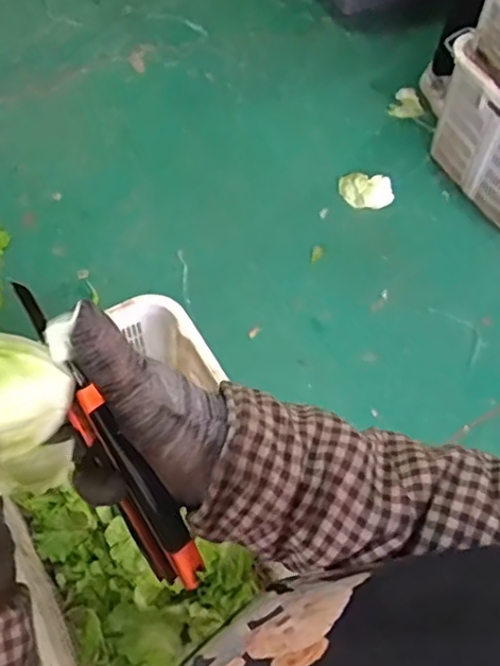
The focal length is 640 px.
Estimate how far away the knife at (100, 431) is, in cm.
33.7
